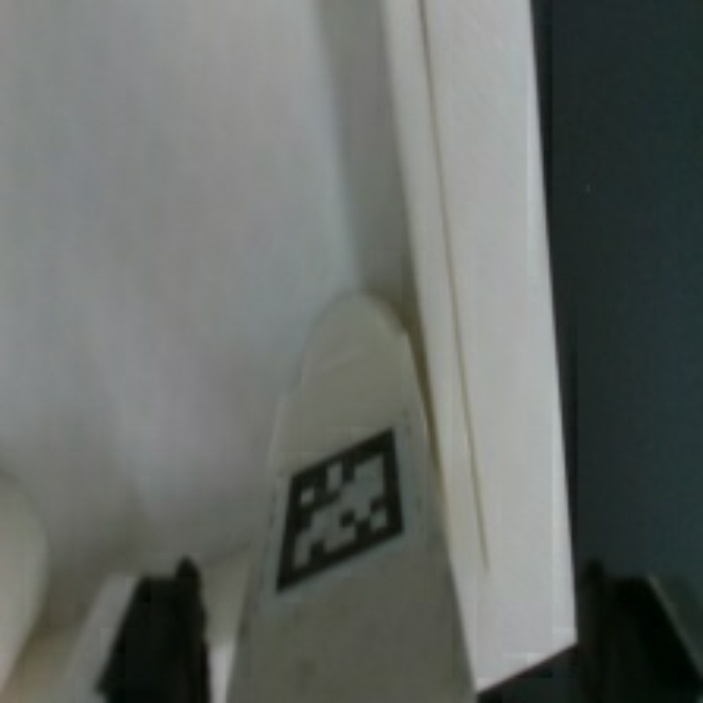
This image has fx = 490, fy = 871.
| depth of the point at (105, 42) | 5.0 inches |
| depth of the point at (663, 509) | 6.2 inches |
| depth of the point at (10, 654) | 5.3 inches |
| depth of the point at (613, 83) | 5.2 inches |
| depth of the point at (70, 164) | 5.2 inches |
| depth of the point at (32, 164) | 5.2 inches |
